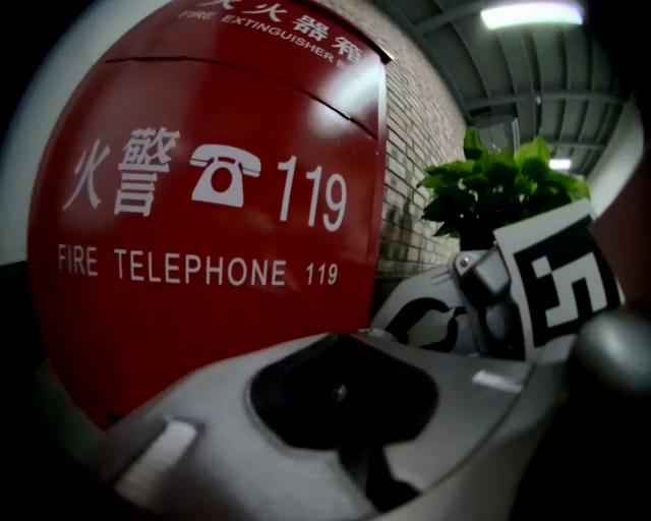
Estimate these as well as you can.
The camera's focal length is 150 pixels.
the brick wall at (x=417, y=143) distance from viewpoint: 0.563 m.
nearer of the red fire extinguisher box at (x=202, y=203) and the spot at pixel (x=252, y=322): The red fire extinguisher box at (x=202, y=203).
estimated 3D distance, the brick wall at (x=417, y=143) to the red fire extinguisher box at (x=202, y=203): 0.846 m.
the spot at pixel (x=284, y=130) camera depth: 0.096 m.
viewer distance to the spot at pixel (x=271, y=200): 0.101 m.
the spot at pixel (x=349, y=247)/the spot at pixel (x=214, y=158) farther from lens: The spot at pixel (x=349, y=247).
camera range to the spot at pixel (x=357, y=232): 0.151 m.
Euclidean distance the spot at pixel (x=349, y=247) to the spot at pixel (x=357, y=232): 0.018 m.
